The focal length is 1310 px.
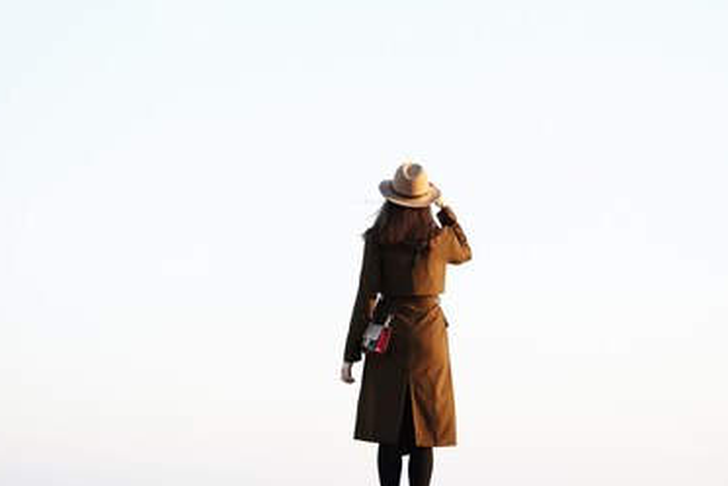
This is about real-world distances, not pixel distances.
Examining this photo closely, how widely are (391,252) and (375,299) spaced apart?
0.31 metres

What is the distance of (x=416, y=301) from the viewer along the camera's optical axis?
7.53 m

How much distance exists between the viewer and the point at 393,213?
740 centimetres

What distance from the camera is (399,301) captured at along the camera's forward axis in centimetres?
753

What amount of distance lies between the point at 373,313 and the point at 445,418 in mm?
731

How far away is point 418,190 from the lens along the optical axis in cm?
733

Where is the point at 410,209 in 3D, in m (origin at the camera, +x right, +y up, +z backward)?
(0.27, 0.19, -7.43)

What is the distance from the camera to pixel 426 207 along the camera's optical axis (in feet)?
24.5

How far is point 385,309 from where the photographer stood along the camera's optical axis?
7.56 meters

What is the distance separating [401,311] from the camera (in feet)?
24.7

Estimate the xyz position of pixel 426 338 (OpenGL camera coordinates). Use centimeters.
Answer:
(36, -55, -753)

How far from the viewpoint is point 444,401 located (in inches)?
298

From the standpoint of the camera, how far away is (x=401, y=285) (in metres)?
7.46

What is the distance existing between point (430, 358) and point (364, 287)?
21.7 inches

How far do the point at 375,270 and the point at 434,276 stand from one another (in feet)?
1.10

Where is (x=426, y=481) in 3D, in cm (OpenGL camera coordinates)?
(36, -136, -753)
